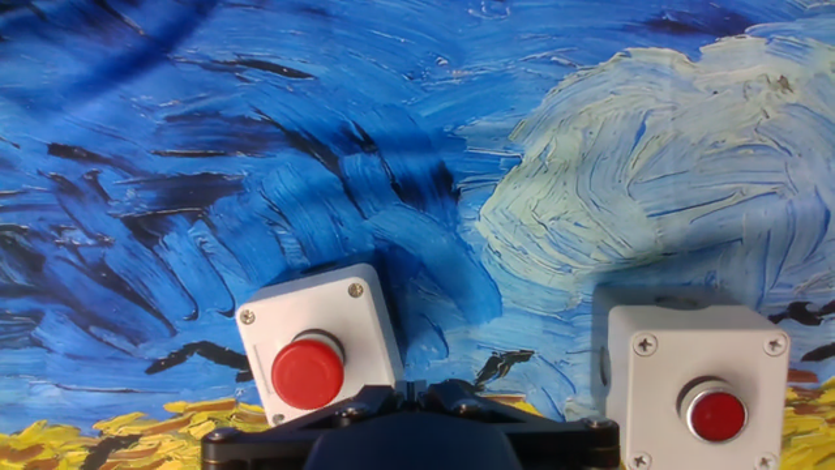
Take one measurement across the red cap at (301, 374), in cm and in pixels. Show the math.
Physical size ≈ 3.3 cm
Edges: (272, 374), (343, 374)
Size in pixels = 343 − 272 = 71 px
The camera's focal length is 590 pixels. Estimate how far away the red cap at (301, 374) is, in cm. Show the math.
Depth = focal length × physical size / size in pixels = 590 × 3.3 / 71 = 27.4 cm
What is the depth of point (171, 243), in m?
0.368
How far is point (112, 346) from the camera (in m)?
0.382
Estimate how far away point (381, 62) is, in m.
0.342
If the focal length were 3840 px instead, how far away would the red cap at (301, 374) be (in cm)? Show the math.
Depth = focal length × physical size / size in pixels = 3840 × 3.3 / 71 = 178.5 cm
